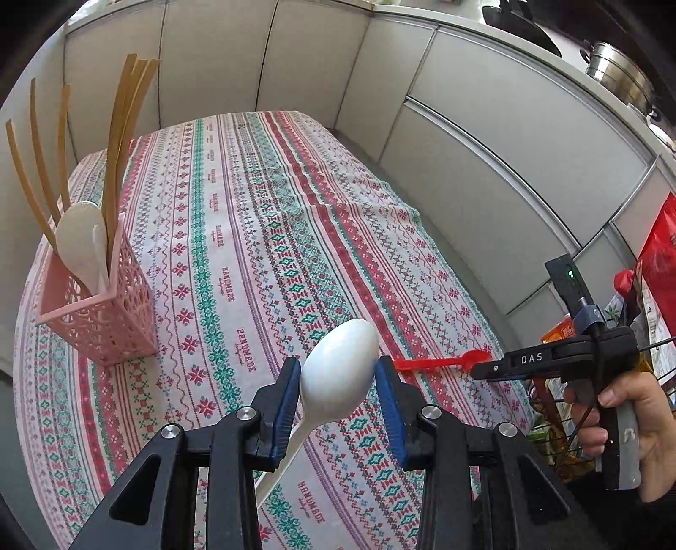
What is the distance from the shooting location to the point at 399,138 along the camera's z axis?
0.797 meters

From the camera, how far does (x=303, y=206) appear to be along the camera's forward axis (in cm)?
32.5

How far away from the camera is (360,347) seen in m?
0.118

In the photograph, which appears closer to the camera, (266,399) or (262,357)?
(266,399)

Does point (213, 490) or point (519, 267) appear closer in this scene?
point (213, 490)

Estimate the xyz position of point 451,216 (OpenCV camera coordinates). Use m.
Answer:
(0.354, -0.254, 0.742)

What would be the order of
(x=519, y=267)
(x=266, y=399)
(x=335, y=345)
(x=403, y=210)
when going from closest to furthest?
(x=266, y=399) < (x=335, y=345) < (x=403, y=210) < (x=519, y=267)

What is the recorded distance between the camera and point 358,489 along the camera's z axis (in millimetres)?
176

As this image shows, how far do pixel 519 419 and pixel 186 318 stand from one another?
39.8cm

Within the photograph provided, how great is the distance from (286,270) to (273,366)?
0.339ft

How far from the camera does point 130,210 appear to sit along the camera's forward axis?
0.263 m

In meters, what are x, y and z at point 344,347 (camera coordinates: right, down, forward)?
(0.002, 0.023, 0.115)

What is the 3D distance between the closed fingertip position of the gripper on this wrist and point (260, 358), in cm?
11.2

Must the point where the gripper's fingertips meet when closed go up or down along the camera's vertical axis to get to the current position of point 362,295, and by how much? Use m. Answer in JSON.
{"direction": "up", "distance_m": 0.037}

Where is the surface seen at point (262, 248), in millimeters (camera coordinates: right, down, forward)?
(-86, -54, 278)

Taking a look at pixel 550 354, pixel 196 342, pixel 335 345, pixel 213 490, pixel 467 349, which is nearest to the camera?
pixel 213 490

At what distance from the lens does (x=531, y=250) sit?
539 mm

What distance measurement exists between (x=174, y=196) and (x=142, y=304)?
204 mm

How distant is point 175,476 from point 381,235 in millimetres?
340

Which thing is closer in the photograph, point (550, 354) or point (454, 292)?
point (550, 354)

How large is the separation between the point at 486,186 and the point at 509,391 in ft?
1.890

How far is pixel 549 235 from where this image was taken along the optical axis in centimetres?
47.9

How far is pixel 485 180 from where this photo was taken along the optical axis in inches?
23.31

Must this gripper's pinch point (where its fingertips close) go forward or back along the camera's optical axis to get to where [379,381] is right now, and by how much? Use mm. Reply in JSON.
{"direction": "back", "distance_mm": 19}

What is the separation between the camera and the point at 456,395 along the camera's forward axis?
9.71 inches

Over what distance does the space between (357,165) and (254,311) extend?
0.348 m

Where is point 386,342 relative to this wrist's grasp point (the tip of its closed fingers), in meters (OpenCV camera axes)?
(0.048, 0.011, 0.128)
